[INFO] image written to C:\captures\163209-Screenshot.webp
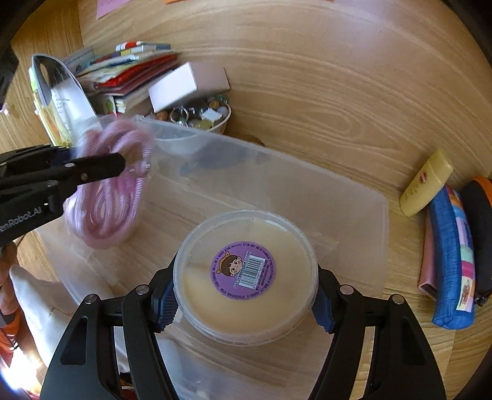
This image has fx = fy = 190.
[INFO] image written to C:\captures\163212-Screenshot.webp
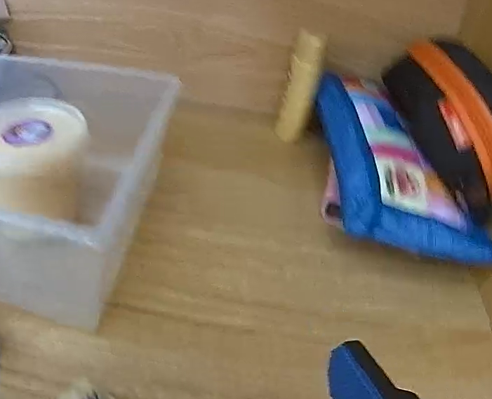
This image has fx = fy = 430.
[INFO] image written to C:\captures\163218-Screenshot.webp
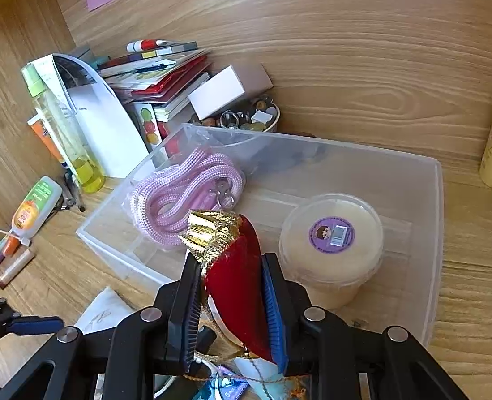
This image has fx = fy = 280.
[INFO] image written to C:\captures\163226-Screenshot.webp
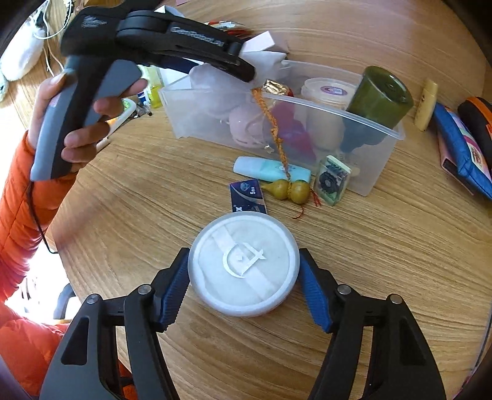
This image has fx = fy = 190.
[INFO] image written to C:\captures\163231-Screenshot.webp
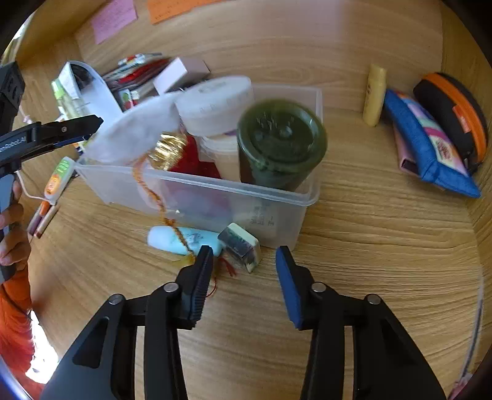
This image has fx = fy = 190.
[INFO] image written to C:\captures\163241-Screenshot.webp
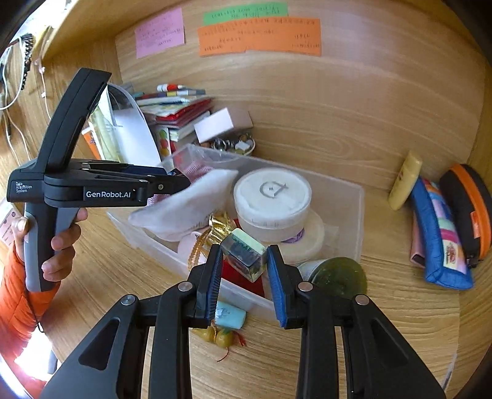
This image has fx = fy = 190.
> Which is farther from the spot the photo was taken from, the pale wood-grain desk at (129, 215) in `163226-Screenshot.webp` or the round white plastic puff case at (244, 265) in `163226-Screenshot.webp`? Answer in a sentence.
It would be the pale wood-grain desk.
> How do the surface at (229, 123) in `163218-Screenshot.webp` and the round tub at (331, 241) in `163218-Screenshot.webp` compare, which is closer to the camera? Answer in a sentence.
The round tub at (331, 241) in `163218-Screenshot.webp` is in front.
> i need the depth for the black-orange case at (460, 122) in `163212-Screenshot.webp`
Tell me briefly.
Roughly 25.8 centimeters.
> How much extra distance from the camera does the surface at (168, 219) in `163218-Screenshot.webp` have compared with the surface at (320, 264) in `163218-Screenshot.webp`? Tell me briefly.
Around 9.4 centimeters, I think.
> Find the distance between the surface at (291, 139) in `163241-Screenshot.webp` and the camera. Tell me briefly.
31.3 centimeters, roughly.
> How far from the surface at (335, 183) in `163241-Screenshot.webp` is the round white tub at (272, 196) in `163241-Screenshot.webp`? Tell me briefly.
Estimated: 10.1 centimeters.
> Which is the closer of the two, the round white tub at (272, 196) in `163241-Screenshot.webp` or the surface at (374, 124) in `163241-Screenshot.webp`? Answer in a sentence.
Pretty sure it's the round white tub at (272, 196) in `163241-Screenshot.webp`.
